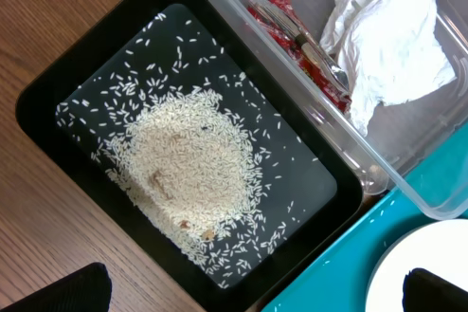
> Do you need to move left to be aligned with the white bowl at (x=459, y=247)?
No.
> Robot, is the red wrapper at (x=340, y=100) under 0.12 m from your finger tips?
No.
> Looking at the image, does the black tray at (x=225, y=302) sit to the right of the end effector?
No.
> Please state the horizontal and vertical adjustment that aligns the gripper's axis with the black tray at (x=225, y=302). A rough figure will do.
The gripper should go 3 cm left and 18 cm down.
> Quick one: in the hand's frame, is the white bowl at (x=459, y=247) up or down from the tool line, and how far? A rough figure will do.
The up/down move of the end effector in its own frame that lines it up with the white bowl at (x=459, y=247) is 15 cm down.
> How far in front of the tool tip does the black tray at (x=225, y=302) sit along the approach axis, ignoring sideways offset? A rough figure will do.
Approx. 15 cm.
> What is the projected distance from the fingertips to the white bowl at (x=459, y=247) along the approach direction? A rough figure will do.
That'd be 19 cm.
